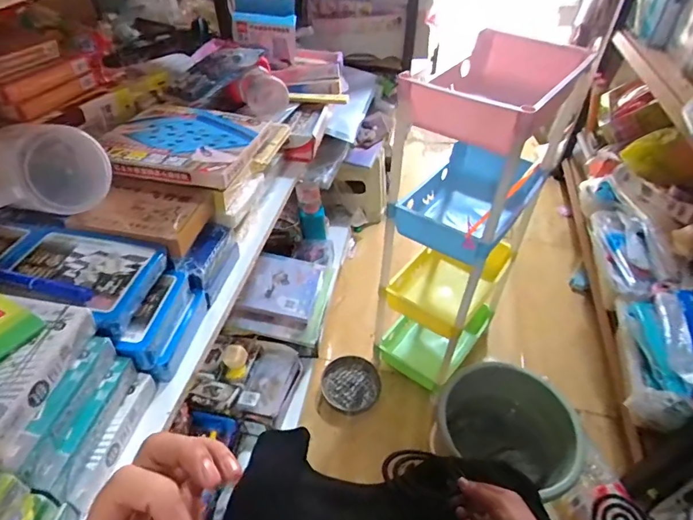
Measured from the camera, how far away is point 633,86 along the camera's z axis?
114.1cm

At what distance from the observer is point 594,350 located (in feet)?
3.355

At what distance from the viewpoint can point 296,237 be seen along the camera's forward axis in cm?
120.1

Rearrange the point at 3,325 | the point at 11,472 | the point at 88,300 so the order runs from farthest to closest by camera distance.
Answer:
the point at 88,300 → the point at 3,325 → the point at 11,472

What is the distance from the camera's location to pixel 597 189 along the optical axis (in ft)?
3.943

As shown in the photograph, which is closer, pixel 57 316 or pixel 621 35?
pixel 57 316

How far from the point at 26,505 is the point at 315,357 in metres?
0.738

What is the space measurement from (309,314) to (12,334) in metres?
0.678

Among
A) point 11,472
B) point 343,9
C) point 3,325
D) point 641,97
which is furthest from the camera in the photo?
point 343,9

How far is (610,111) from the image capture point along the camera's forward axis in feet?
4.192

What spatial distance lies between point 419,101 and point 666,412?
0.691 meters

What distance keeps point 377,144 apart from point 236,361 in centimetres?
76.9

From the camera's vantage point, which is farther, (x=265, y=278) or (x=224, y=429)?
(x=265, y=278)

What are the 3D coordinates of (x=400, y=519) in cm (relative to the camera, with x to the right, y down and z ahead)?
(6.5, 31.6, 52.2)

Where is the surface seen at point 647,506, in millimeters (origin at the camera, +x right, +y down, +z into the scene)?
(612, 500, 869)

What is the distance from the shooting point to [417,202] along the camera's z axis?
2.762ft

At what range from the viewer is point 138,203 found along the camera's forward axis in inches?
19.06

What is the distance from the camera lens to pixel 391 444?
100.4cm

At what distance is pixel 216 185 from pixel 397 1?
101.6cm

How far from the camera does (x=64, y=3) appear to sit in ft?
3.371

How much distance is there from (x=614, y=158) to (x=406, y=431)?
37.55 inches

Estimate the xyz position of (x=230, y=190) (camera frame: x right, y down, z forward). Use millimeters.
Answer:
(-144, -87, 535)

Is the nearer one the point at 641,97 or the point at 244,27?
the point at 244,27
